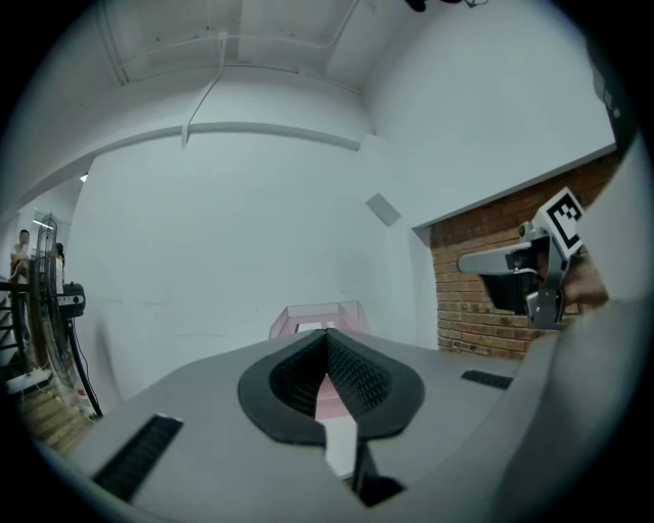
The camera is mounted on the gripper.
Q: Find the organizer. Give the pixel, then the depth in m. Answer "skip" if you can't see it.
A: (306, 315), 0.62 m
Q: Give the 3D distance separating the spot at (339, 281) and the spot at (250, 228). A rough figure will do.
A: around 0.53 m
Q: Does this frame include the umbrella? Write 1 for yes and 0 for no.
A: 0
